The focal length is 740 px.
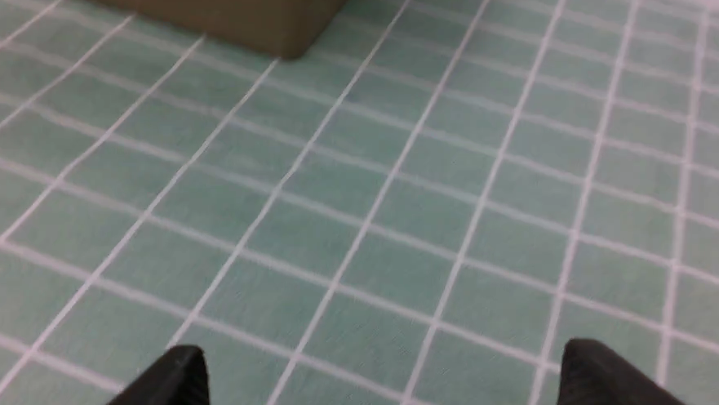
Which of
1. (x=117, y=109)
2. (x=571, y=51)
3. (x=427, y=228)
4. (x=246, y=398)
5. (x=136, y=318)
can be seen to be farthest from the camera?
(x=571, y=51)

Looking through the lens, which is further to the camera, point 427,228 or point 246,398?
point 427,228

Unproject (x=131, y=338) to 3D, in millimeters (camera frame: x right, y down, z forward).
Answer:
(-92, 55, 299)

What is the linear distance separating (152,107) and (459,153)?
0.546ft

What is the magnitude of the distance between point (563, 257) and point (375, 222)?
9.1 cm

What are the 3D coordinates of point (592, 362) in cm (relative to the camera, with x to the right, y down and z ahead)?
(3.3, 2.3, 10.5)

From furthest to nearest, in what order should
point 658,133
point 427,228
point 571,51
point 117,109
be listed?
1. point 571,51
2. point 658,133
3. point 117,109
4. point 427,228

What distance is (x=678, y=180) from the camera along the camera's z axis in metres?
0.40

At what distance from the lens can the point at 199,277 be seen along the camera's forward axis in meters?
0.32

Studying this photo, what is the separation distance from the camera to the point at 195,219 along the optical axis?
34.5cm

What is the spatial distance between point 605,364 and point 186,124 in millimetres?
319

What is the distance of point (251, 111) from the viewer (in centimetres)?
40.3

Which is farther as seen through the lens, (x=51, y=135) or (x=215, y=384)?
(x=51, y=135)

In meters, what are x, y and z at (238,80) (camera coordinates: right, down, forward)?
(-0.068, -0.069, 0.420)

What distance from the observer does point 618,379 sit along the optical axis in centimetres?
9.9

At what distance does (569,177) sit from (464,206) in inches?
2.52

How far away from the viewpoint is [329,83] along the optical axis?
0.42 metres

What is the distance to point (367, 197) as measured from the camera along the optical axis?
0.37 m

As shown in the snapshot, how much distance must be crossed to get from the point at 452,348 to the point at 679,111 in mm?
228

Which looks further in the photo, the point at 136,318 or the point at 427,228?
the point at 427,228

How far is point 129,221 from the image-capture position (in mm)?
341

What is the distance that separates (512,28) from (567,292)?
213 millimetres

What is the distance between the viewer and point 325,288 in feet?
1.06
